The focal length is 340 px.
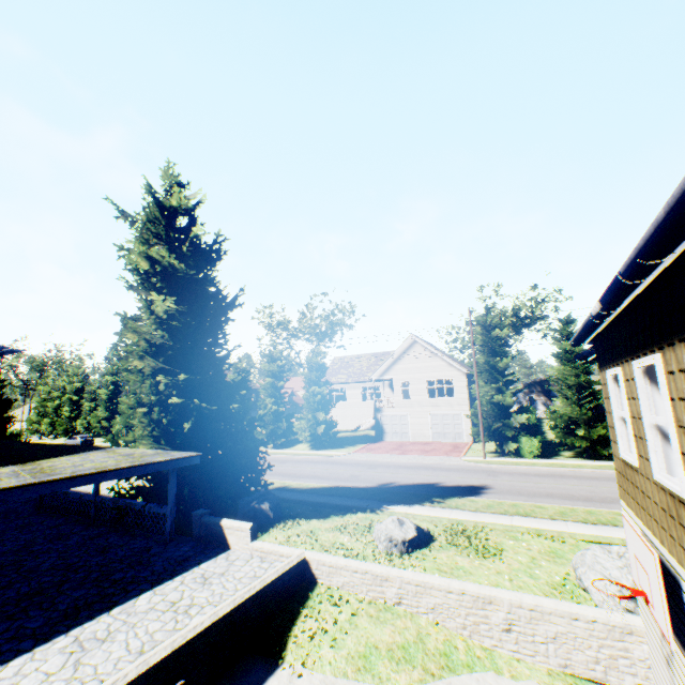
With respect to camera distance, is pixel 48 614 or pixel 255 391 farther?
pixel 255 391

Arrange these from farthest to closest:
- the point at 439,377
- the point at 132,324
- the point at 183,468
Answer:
the point at 439,377 → the point at 183,468 → the point at 132,324

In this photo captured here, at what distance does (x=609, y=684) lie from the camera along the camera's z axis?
6750 mm

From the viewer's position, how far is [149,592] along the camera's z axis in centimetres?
888

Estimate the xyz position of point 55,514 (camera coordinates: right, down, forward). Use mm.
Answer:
(-13556, 8103, 16156)

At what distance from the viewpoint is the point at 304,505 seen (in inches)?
632

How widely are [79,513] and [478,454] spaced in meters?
27.3

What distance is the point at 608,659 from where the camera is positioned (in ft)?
21.9

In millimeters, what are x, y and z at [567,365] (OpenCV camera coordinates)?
(16990, 1735, 25828)

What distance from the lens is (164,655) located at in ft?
20.3

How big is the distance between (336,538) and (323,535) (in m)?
0.57

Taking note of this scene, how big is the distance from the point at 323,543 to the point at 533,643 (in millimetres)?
6571

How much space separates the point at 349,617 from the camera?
850cm

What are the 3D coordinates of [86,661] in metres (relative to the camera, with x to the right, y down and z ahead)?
(-4.85, 6.04, 6.48)

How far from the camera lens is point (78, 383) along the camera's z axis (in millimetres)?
60094

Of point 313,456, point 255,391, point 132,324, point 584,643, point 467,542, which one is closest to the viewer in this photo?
point 584,643

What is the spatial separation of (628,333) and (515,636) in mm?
6950

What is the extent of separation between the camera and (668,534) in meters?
4.51

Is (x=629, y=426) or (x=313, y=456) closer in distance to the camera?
(x=629, y=426)

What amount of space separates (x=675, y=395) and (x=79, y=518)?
20.4 m

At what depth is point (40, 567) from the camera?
10.6m

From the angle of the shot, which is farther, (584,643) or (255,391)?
(255,391)

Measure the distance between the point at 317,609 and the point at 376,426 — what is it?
29713 millimetres
